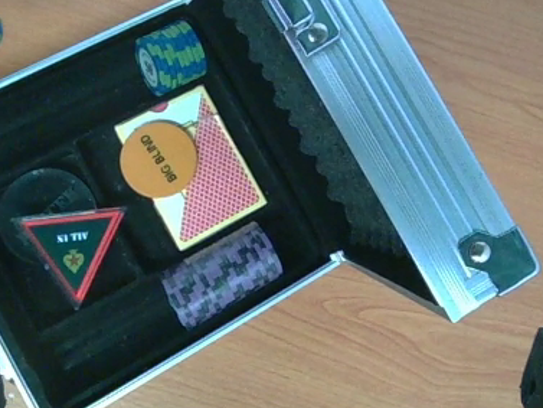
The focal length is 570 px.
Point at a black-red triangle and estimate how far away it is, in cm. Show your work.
Position in the image: (72, 241)
Endpoints: (46, 264), (122, 210)
Span in pixels = sqrt((122 - 46)^2 + (264 - 210)^2) = 93 px
Physical span ≈ 5.7 cm
Depth = focal length * physical span / span in pixels = 570 * 5.7 / 93 = 34.9 cm
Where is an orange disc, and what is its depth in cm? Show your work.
Position in the image: (159, 157)
Endpoints: (120, 160), (196, 160)
Span in pixels = 196 - 120 = 76 px
Physical span ≈ 4.8 cm
Depth = focal length * physical span / span in pixels = 570 * 4.8 / 76 = 36.0 cm
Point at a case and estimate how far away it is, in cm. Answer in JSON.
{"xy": [373, 182], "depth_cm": 16.4}
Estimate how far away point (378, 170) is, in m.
0.164
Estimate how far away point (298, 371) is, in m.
0.382
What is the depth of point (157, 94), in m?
0.379
